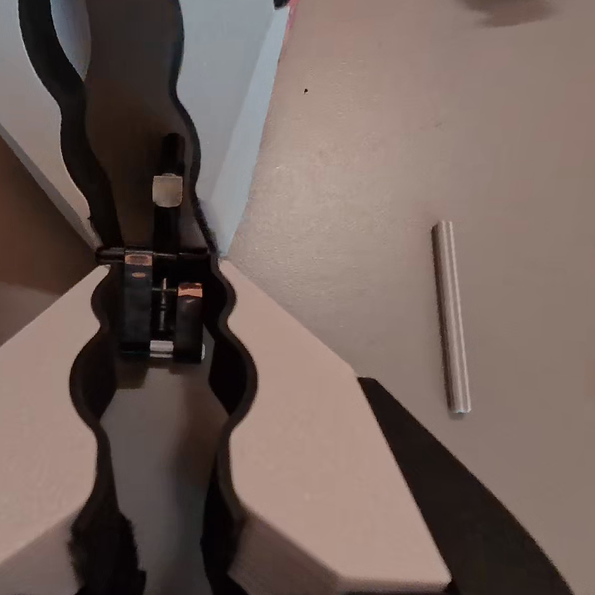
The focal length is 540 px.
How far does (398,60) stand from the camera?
195 mm

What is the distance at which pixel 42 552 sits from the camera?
0.193 feet

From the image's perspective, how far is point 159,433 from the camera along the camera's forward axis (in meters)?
0.14

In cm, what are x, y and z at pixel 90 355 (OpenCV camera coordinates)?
(-3.9, 1.1, 9.3)

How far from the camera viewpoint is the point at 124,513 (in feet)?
0.45

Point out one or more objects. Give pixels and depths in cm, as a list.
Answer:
- black assembly [158,312]: 14.6 cm
- grey rod [452,316]: 16.7 cm

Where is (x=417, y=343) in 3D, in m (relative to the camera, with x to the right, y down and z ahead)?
(0.030, 0.014, 0.167)

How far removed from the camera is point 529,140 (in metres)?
0.19

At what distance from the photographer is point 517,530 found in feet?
0.25

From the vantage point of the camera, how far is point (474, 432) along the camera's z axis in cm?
16.2

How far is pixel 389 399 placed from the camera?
95 millimetres
